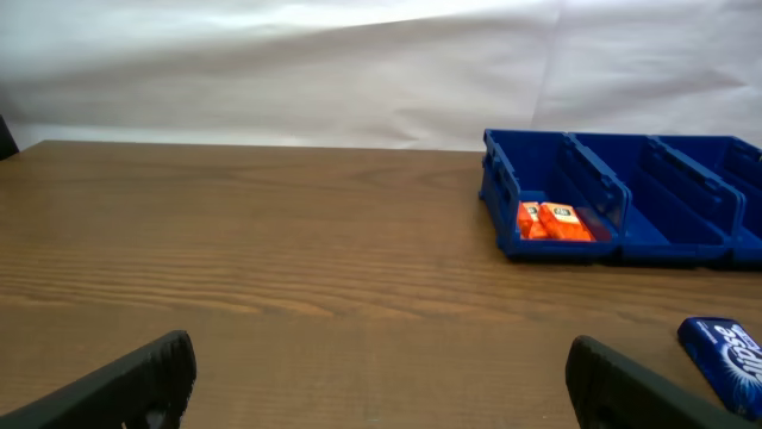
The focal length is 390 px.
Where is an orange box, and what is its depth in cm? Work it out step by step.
Pixel: (564, 227)
Endpoints: (539, 218), (585, 225)
Size in pixels = sqrt((585 - 539)^2 + (225 - 218)^2) = 47 px
Real size: about 4.4 cm
Depth = focal length * real size / size in pixels = 390 * 4.4 / 47 = 36.5 cm
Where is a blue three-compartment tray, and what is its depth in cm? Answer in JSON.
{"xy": [662, 191], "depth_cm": 42.3}
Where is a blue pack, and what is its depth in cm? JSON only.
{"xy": [723, 350], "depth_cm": 26.5}
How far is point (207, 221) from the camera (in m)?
0.431
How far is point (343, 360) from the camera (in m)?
0.282
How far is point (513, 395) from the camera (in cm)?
26.2
